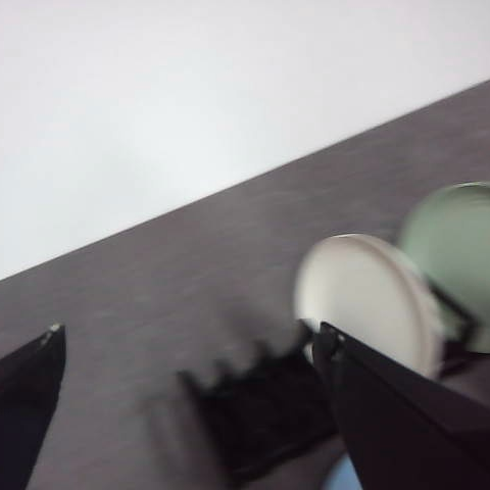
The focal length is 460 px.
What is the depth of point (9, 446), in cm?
9.8
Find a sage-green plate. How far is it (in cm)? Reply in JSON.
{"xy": [466, 260], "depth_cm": 56.8}
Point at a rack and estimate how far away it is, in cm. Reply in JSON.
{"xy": [266, 407], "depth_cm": 57.4}
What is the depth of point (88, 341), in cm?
74.4
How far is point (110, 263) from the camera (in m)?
0.87
